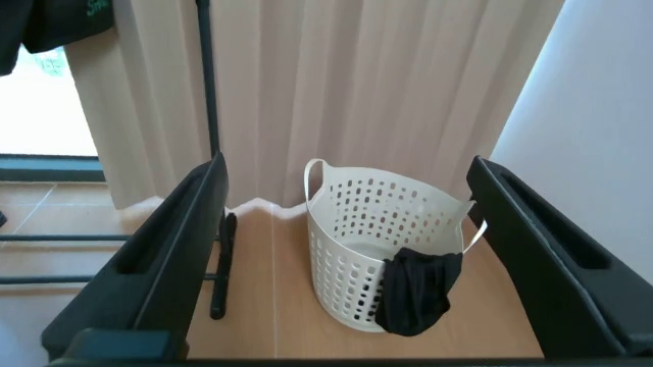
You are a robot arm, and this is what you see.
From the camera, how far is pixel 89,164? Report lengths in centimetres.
130.3 cm

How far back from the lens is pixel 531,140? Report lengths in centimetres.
109.6 cm

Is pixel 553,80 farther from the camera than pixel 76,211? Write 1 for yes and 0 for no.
0

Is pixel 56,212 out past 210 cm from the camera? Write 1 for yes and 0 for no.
0

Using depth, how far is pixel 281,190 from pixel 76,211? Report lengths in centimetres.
74.0 cm

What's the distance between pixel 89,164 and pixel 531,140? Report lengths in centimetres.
164.4 cm

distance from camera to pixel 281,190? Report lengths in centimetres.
123.5 cm

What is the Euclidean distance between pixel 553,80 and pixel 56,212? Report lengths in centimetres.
172.3 cm

